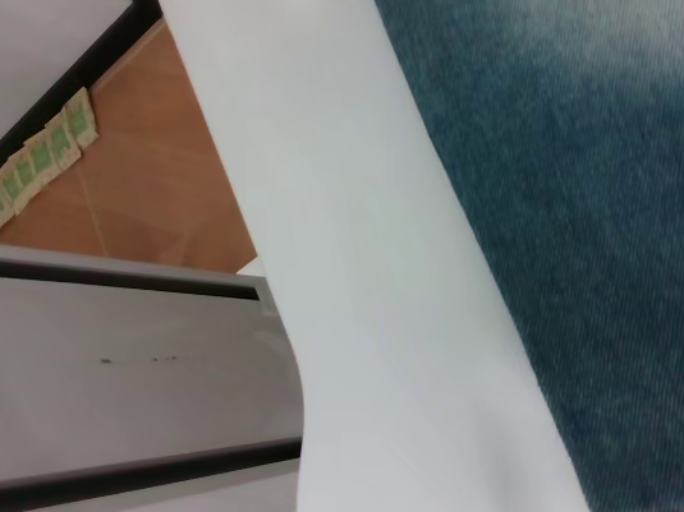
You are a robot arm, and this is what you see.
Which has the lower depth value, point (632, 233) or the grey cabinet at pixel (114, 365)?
point (632, 233)

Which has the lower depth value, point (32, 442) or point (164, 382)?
point (32, 442)

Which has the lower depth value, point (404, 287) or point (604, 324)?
point (604, 324)

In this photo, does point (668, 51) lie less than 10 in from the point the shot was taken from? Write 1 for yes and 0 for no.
1

